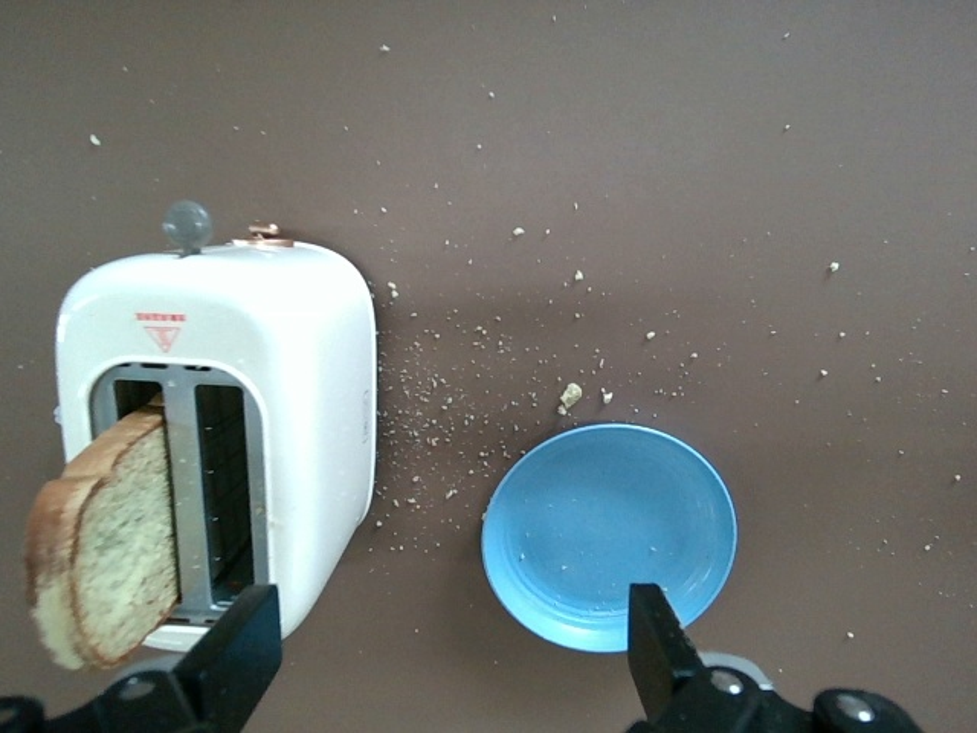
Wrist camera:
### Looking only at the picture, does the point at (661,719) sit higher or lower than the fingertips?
Lower.

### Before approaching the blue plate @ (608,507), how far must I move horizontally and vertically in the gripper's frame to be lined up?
101 millimeters to the right / 72 millimeters down.

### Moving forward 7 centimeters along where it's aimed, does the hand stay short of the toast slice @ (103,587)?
Yes.

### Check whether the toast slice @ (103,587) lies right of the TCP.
No.

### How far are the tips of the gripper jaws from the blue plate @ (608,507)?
326 millimeters.

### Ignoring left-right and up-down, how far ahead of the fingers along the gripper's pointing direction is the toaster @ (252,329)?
125 millimeters.

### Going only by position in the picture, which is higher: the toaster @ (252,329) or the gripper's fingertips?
The toaster @ (252,329).

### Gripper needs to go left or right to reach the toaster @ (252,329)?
Left.

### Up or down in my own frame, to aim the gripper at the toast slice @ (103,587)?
Down.

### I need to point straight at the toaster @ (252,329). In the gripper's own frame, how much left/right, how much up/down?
105 millimeters to the left / 73 millimeters up.

